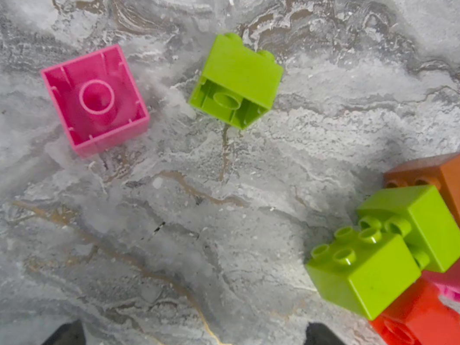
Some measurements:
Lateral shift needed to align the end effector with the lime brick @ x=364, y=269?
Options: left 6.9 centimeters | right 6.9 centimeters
right 6.9 centimeters
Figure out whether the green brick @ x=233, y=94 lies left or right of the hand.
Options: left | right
right
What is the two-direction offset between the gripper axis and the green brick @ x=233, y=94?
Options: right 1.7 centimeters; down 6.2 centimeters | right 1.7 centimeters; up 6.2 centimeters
right 1.7 centimeters; up 6.2 centimeters
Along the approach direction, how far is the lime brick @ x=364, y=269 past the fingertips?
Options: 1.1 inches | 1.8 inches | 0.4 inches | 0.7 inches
1.1 inches
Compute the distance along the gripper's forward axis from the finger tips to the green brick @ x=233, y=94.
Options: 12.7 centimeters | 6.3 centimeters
6.3 centimeters
